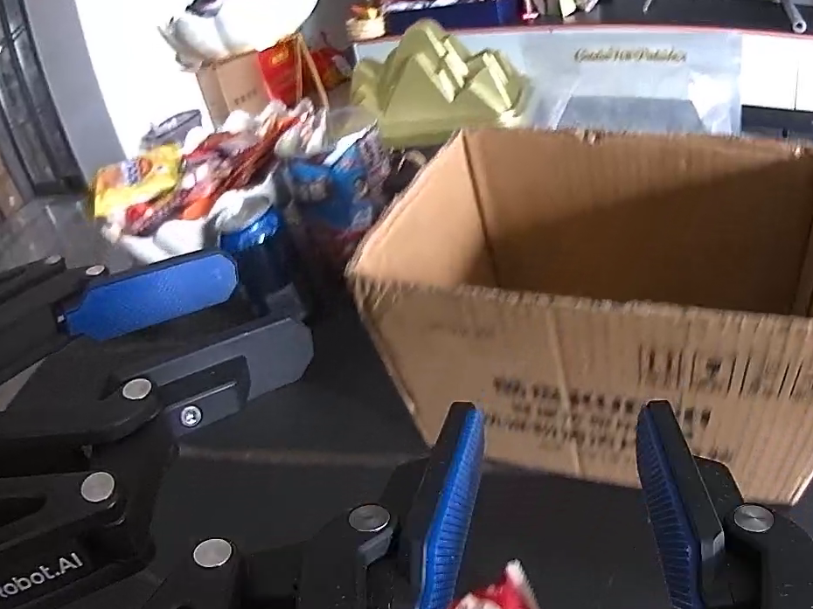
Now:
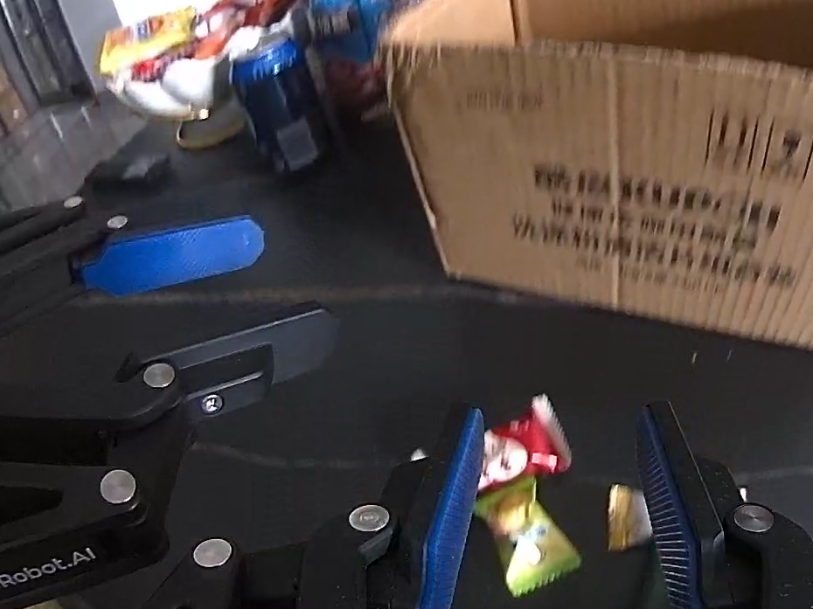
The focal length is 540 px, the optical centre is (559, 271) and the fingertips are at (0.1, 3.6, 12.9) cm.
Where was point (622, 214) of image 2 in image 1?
[574, 414]
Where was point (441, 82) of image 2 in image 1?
[405, 312]
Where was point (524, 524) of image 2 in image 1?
out of view
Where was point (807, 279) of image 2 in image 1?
[744, 456]
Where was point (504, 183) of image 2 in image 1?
[469, 388]
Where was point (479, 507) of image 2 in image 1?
out of view
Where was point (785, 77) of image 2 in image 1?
[702, 317]
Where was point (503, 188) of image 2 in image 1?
[468, 391]
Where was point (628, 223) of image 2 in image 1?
[580, 420]
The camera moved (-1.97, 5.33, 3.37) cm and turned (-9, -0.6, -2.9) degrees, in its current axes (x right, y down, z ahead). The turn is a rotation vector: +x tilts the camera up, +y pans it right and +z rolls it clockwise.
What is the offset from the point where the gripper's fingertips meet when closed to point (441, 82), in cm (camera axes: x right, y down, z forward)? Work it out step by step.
Match in image 1: (405, 312)
Lens distortion: too large to triangulate
Depth by eye ≈ 20.3 cm
Right of the camera ≈ -4.7 cm
Down from the camera ≈ -7.6 cm
From the fingertips = (right, down, depth) - fingertips = (-4.7, -7.6, 20.3) - (0.1, 3.6, 12.9) = (-4.8, -11.2, 7.4) cm
Between the fingers? no
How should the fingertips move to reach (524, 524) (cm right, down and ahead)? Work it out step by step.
Match in image 1: out of view, so can't triangulate
Depth by eye ≈ 20.1 cm
Right of the camera ≈ -1.4 cm
Down from the camera ≈ 10.2 cm
From the fingertips = (right, down, depth) - fingertips = (-1.4, 10.2, 20.1) - (0.1, 3.6, 12.9) = (-1.5, 6.6, 7.2) cm
Between the fingers? no
